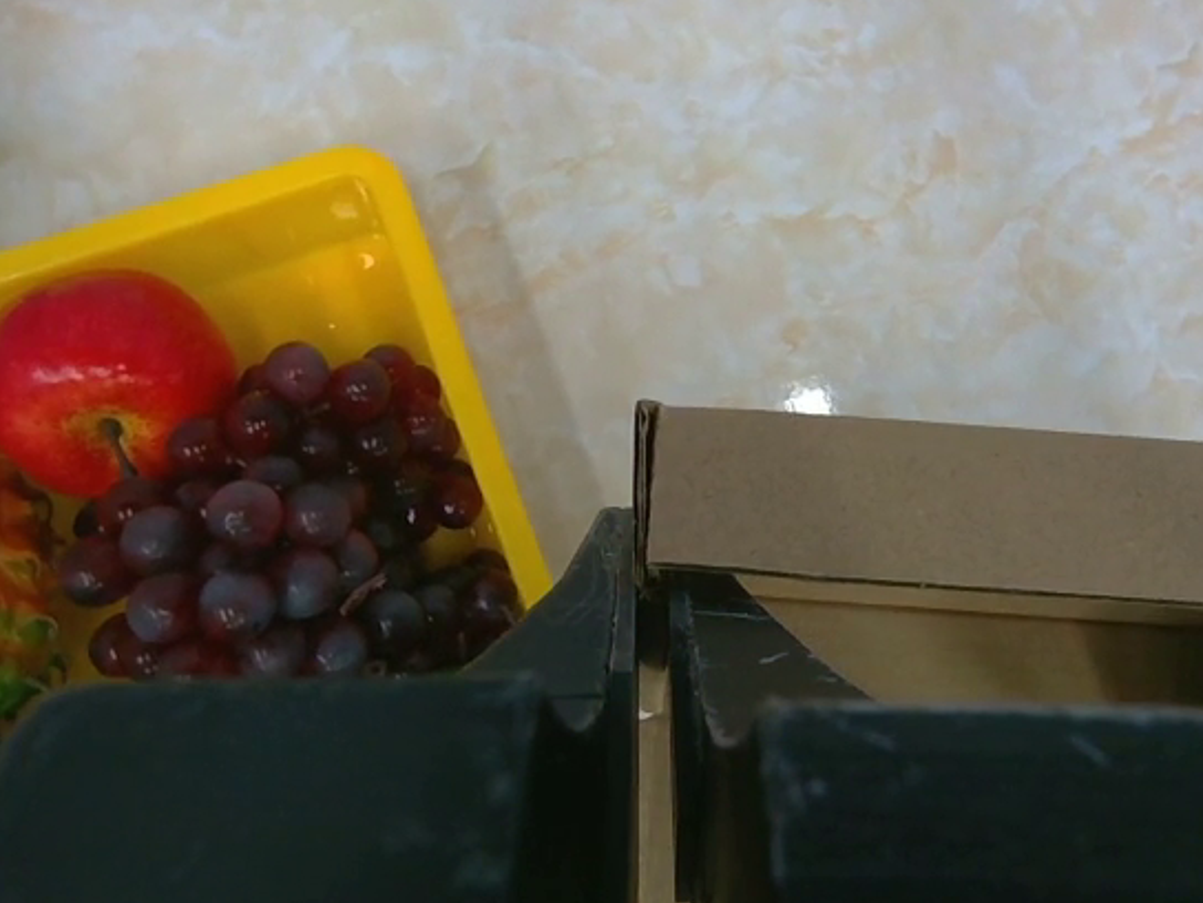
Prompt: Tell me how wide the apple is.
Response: approximately 7.4 centimeters

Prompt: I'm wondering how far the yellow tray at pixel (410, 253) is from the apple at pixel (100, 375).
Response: approximately 10.4 centimeters

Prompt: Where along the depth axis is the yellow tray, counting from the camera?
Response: approximately 30.3 centimeters

